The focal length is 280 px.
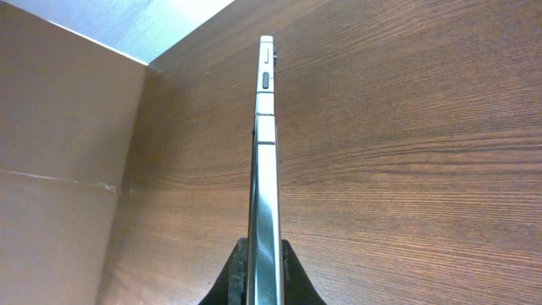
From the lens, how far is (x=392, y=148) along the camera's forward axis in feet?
0.968

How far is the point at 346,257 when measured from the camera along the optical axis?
0.300 m

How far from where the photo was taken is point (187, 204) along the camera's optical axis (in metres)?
0.542

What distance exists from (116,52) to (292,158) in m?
0.763

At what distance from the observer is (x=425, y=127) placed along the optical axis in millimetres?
277

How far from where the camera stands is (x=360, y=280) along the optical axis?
0.931 ft

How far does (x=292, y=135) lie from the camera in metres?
0.398

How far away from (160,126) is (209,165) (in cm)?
28.2

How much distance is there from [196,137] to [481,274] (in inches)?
19.85

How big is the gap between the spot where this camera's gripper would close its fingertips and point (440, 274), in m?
0.221

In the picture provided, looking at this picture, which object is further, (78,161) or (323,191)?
(78,161)

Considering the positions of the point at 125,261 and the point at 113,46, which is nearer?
the point at 125,261

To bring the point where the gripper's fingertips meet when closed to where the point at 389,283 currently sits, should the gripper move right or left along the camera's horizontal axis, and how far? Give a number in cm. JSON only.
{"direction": "right", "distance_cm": 11.7}

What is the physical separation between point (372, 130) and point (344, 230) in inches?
4.62

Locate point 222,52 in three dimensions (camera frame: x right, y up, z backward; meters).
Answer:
(-0.101, 0.218, -0.599)

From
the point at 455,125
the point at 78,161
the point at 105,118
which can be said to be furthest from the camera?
the point at 105,118

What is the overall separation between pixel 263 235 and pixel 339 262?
258mm

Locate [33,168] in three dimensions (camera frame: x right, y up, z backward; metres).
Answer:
(-0.584, -0.040, -0.676)

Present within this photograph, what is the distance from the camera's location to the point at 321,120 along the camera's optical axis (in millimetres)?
370

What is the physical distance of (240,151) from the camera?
1.542 feet

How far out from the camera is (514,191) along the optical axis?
219 mm

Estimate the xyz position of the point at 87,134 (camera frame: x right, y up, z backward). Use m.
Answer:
(-0.510, 0.050, -0.769)

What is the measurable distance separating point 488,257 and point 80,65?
38.13 inches

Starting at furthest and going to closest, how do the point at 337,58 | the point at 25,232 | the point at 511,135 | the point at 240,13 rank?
the point at 25,232 → the point at 240,13 → the point at 337,58 → the point at 511,135

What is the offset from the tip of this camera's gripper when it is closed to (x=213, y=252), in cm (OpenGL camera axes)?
(-9.0, -13.1, -35.7)

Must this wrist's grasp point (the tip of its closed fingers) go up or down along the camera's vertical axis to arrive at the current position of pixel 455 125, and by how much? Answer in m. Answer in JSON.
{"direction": "up", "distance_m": 0.060}
